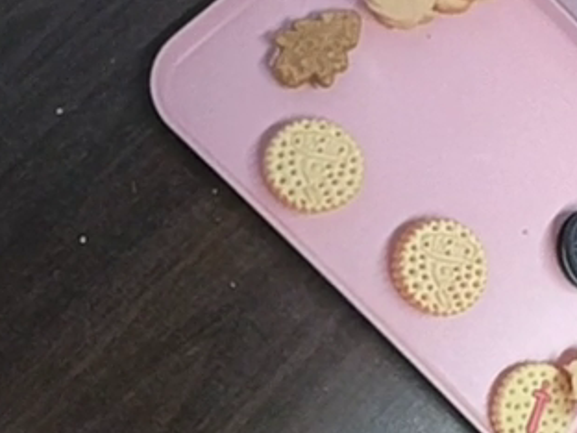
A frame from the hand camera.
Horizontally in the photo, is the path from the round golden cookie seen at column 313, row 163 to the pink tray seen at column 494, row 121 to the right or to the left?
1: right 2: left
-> 1
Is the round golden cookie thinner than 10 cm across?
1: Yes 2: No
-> 1
